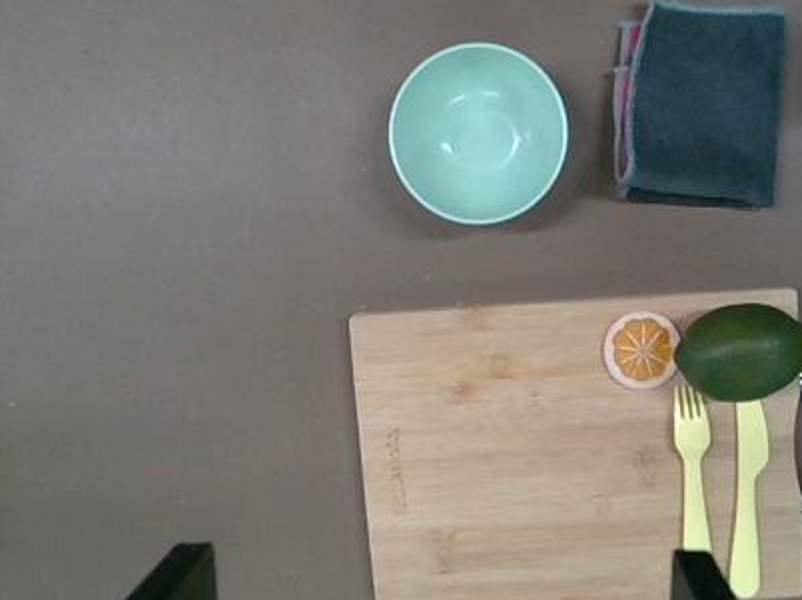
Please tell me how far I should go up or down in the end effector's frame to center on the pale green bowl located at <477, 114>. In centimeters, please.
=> up: 14 cm
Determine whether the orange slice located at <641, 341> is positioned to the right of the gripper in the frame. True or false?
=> true
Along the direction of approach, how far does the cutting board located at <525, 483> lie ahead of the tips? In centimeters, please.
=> 40 cm
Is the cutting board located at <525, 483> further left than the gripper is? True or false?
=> false
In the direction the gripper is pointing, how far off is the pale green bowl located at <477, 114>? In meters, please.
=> 0.41 m
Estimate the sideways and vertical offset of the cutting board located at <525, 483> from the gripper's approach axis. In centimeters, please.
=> right: 3 cm, down: 14 cm
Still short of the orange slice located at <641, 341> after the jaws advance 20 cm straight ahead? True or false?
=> true
